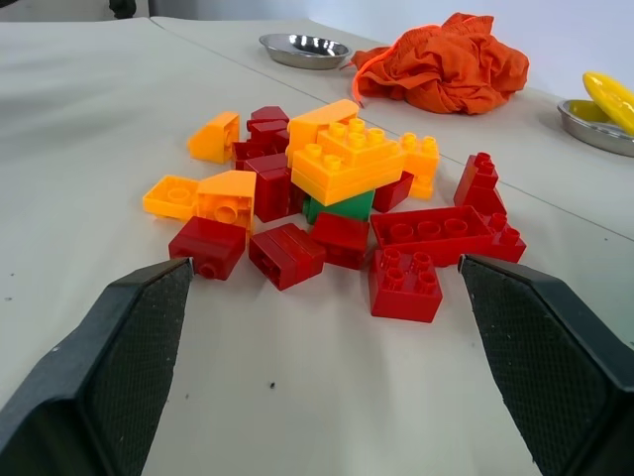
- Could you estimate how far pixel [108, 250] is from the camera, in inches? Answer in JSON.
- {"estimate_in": 8.3}
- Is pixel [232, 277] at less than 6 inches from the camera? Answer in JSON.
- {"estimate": false}
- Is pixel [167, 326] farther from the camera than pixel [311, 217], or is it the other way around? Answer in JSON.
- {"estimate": "pixel [311, 217]"}
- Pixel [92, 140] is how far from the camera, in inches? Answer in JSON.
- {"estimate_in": 12.2}
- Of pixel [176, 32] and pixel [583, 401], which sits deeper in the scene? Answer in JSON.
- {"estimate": "pixel [176, 32]"}
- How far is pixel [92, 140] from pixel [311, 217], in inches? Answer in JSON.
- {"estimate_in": 7.8}
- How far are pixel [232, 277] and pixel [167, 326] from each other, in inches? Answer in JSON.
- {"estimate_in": 5.1}
